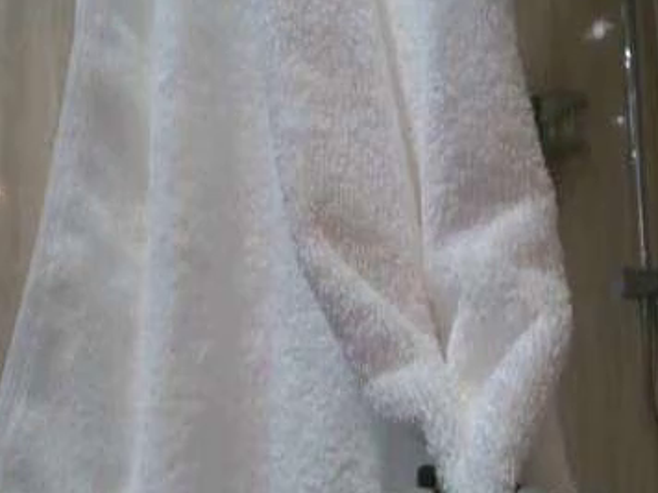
In camera coordinates, the surface at x=649, y=183 has a depth of 101.0 cm.
A string stretched from the surface at x=633, y=56 to the surface at x=645, y=338 would measure 39.3 cm.
The surface at x=26, y=12 appears at a camera distance of 106.0 cm.
The depth of the surface at x=605, y=23 is 110.3 cm.
The camera sees the surface at x=633, y=56 at a depth of 104.6 cm.
From the viewpoint of this photo, the surface at x=559, y=148 is 122.5 cm away.
